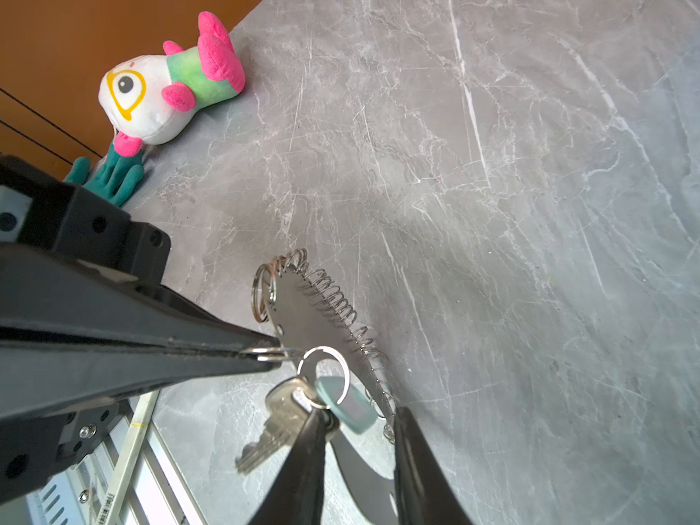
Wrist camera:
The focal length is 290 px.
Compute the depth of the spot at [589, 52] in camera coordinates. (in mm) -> 307 mm
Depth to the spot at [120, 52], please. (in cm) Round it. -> 47 cm
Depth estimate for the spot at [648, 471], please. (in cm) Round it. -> 19 cm
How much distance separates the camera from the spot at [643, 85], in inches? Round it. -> 11 in
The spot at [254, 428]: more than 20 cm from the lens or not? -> Yes
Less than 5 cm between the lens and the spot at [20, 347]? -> No
